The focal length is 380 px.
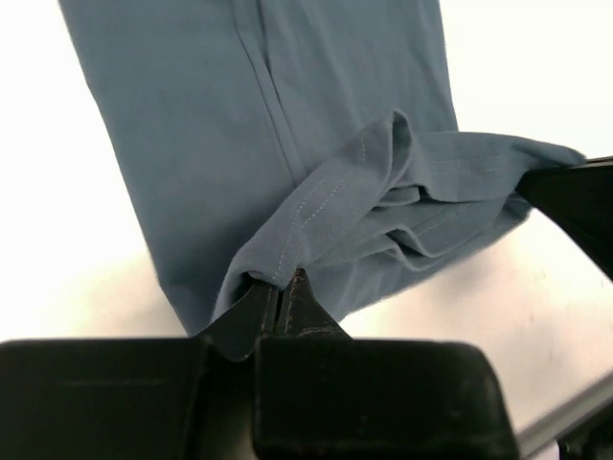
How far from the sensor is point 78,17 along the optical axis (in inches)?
7.59

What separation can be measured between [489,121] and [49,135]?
0.307 meters

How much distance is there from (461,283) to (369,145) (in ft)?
0.645

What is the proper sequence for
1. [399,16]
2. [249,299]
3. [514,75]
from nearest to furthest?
[249,299], [399,16], [514,75]

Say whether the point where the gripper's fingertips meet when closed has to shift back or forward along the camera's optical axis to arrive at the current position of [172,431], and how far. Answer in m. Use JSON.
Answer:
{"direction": "back", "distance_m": 0.116}

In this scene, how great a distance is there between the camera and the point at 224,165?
0.227 m

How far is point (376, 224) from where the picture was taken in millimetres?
184

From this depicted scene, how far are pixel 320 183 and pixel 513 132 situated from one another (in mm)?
242

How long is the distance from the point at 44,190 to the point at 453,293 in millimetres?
293

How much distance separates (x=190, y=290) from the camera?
226mm

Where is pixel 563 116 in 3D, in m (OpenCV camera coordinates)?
(0.236, -0.105, 0.332)

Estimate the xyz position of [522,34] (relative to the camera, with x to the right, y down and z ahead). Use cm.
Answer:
(18.3, -16.3, 30.5)

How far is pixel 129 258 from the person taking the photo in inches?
8.51

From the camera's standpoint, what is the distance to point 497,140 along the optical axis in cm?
19.1

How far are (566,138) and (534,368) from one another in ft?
0.706

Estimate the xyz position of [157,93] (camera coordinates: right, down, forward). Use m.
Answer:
(-0.080, -0.079, 0.211)

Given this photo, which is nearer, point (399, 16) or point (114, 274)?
point (114, 274)

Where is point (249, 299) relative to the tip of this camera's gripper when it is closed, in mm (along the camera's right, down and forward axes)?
(-9, 2, -43)

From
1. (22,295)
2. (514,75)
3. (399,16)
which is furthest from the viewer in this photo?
(514,75)

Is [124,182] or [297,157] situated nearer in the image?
[124,182]

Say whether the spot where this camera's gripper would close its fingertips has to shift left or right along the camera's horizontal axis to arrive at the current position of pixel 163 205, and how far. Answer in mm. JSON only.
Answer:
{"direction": "left", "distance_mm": 73}

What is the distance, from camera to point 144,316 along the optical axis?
0.222 m

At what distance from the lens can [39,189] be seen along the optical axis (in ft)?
0.645

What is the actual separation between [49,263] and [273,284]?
0.497ft

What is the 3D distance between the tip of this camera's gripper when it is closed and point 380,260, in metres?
0.072

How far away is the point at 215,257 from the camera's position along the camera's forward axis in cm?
22.9
